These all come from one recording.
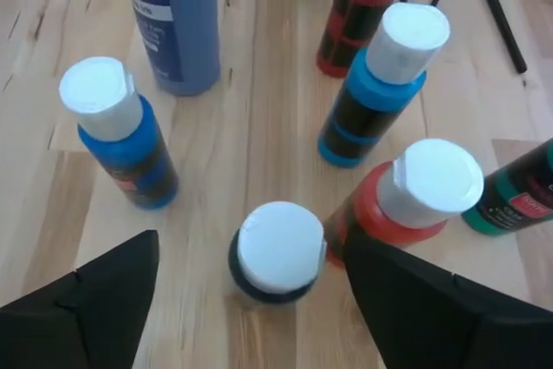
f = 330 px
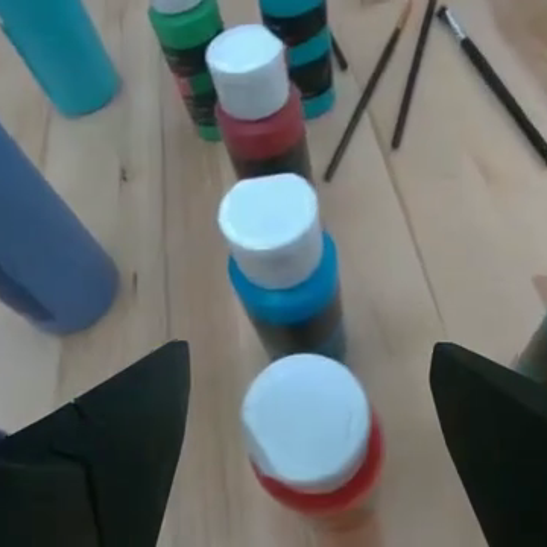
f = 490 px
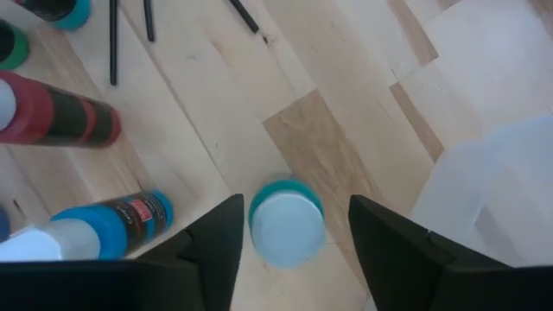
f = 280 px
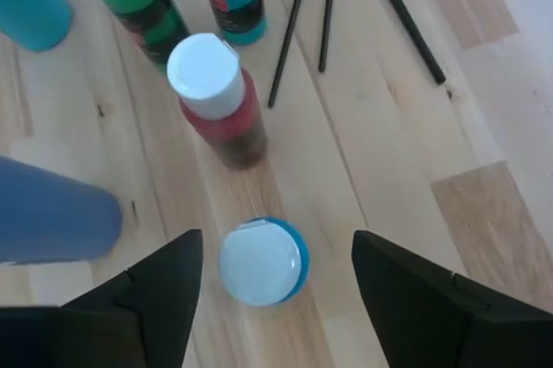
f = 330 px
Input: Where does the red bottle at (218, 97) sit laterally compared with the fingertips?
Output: left: 24mm
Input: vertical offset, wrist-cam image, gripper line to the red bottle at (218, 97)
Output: up: 45mm
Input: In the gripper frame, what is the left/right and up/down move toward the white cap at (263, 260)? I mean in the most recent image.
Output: left: 8mm, down: 2mm
